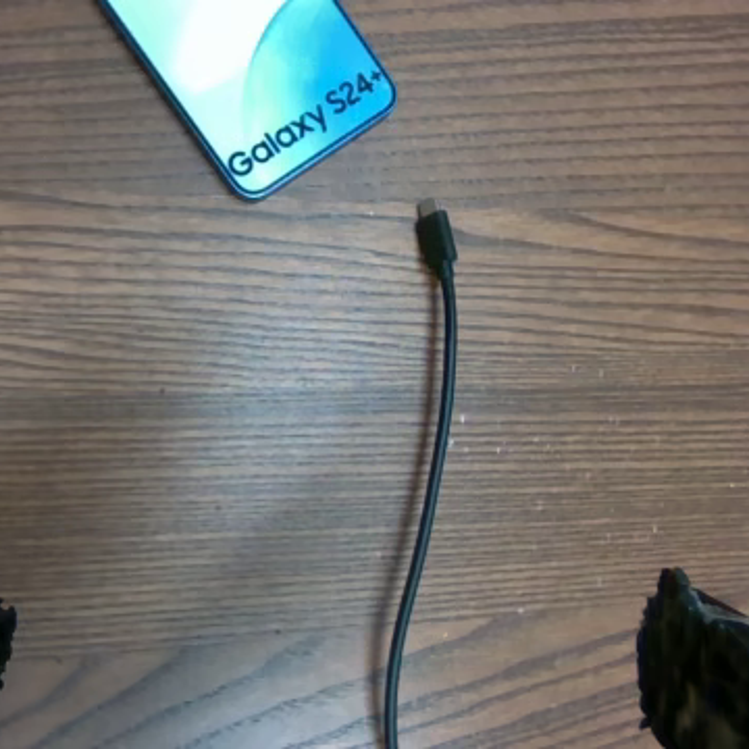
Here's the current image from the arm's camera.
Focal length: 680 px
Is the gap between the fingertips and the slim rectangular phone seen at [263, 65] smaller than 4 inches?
No.

